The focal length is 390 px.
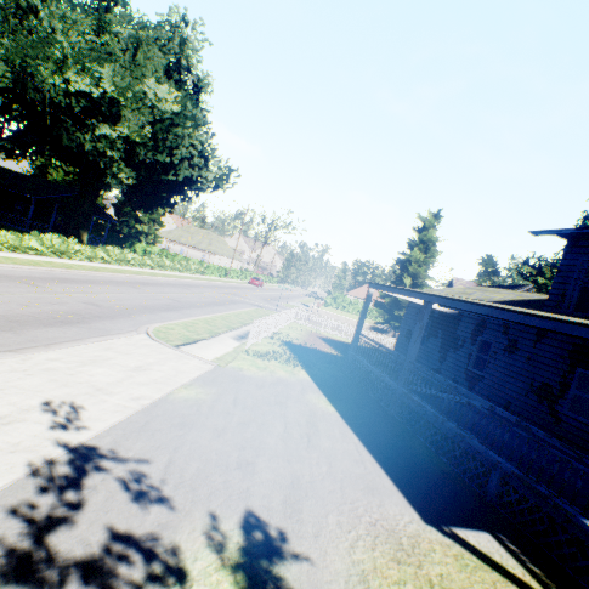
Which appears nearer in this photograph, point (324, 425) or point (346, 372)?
point (324, 425)

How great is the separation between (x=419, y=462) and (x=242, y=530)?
5.98 m

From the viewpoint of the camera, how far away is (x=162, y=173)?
34875mm

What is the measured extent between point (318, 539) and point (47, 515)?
140 inches

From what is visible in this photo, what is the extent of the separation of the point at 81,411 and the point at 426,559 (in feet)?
21.3

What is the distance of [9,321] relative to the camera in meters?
11.3

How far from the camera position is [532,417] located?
13606mm

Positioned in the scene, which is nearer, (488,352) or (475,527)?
(475,527)

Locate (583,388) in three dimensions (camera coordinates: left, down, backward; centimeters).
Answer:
(-1163, 378, -1505)

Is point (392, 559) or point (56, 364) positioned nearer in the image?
point (392, 559)

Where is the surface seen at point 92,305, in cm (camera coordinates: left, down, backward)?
(832, 49, -1648)

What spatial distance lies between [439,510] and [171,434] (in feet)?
18.0

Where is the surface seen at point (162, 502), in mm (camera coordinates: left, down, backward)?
(1860, 2945, -5524)

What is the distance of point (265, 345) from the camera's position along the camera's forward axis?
18.9 metres

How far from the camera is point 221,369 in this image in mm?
12758

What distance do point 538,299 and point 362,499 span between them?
54.8 ft

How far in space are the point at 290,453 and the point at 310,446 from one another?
0.79 metres

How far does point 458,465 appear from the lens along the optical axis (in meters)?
10.3

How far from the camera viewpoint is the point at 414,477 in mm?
8737

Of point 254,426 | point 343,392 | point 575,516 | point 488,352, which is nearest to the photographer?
point 575,516

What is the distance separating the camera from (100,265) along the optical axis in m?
30.2

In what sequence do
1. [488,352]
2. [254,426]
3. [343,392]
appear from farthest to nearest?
[488,352] → [343,392] → [254,426]

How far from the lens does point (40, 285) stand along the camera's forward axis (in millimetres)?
17223
